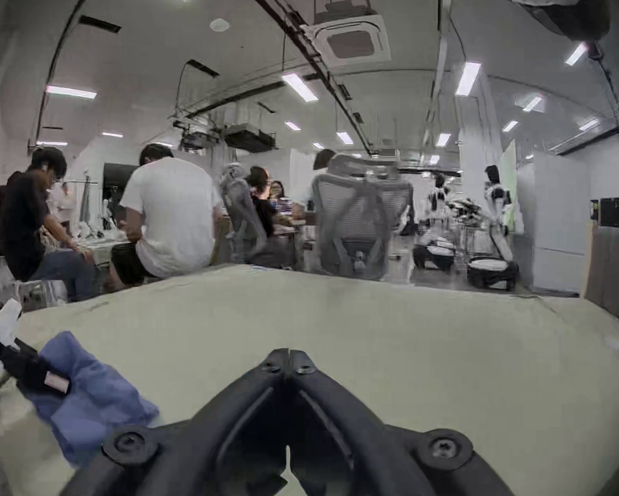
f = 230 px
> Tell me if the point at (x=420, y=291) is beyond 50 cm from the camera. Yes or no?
Yes.
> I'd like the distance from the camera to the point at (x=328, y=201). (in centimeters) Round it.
Approx. 105 cm.
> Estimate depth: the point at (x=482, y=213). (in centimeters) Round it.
Approx. 221 cm.
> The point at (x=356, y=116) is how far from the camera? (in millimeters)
Approx. 6467 mm.
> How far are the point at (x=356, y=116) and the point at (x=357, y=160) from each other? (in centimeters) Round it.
Approx. 683 cm.
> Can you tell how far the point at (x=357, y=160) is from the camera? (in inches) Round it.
Approx. 38 in.
